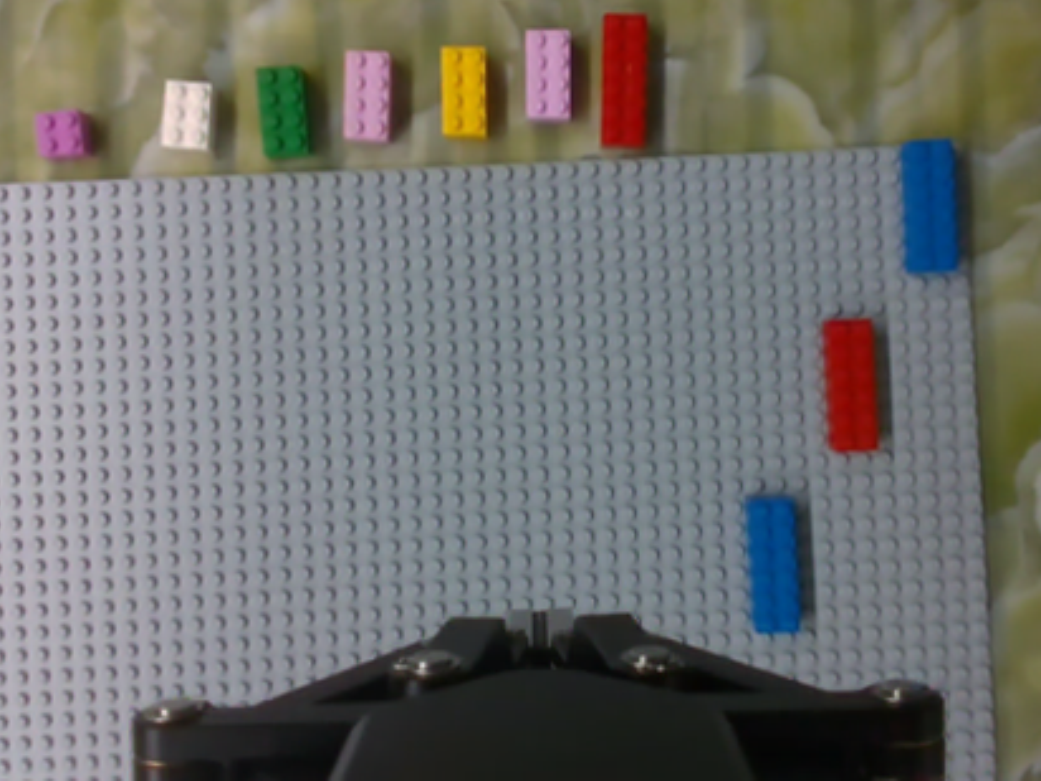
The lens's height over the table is 41.9 cm.
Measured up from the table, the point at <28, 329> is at 0.0 cm.
